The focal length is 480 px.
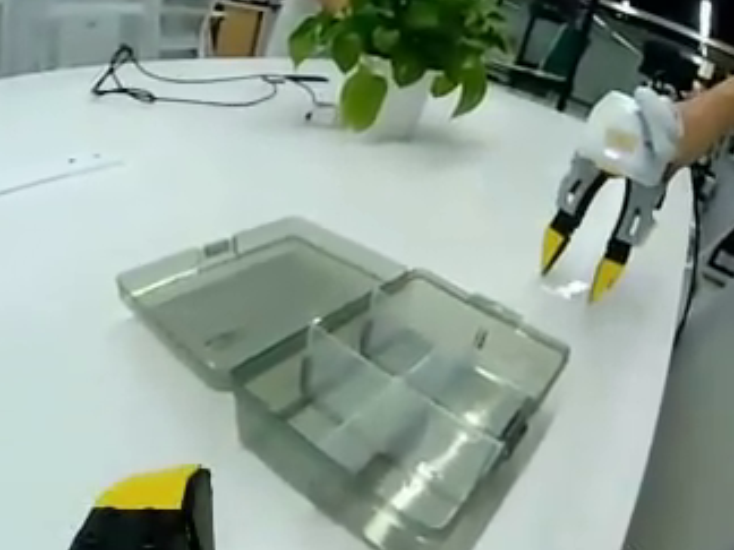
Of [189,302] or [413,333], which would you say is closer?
[189,302]

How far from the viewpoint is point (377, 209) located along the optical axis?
501 mm

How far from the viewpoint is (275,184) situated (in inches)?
19.94

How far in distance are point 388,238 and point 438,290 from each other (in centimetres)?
14.9

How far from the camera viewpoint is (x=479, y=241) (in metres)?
0.485

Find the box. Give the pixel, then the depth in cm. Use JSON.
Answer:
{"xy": [402, 379], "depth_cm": 28.6}

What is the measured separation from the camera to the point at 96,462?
19.4cm

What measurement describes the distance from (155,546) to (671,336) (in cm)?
46.0

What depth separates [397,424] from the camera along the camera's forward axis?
0.256 m

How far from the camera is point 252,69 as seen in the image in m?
1.081

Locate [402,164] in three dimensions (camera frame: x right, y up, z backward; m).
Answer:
(0.046, 0.154, -0.652)

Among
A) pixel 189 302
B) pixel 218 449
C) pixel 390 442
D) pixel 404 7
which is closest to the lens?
pixel 218 449

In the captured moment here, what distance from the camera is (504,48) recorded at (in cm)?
65.8

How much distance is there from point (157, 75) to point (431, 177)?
0.657 m

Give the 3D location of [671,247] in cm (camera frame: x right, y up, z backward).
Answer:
(45.6, 4.0, -61.4)

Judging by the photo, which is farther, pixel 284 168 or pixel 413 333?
pixel 284 168

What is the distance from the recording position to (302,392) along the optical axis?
0.841 ft

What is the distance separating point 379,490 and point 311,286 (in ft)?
0.470
